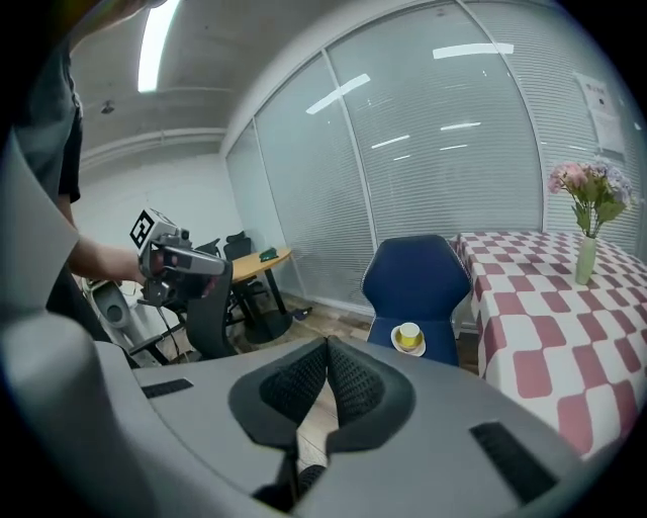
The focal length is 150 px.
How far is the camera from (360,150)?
937 millimetres

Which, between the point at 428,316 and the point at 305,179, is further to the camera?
the point at 305,179

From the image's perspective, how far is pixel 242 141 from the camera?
1.624m

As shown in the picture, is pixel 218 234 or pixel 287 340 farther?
pixel 218 234

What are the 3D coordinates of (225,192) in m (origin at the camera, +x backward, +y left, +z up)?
(-2.148, 1.673, 1.132)

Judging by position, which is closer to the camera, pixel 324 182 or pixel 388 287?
pixel 388 287

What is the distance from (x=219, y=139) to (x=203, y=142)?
27.4cm

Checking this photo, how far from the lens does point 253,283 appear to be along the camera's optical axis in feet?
8.110

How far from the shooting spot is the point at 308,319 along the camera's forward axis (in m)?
1.600

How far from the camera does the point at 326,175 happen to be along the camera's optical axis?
3.809 feet

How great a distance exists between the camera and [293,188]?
1416mm

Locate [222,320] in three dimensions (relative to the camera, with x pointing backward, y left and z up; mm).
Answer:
(-669, 533, -302)

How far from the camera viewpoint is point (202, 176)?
185.1 centimetres

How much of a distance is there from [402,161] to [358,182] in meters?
0.340

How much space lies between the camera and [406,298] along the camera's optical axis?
0.668 m

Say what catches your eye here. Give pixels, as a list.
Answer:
- glass wall (445, 132)

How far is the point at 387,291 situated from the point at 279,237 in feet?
4.994

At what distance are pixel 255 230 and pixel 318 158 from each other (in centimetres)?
149.1
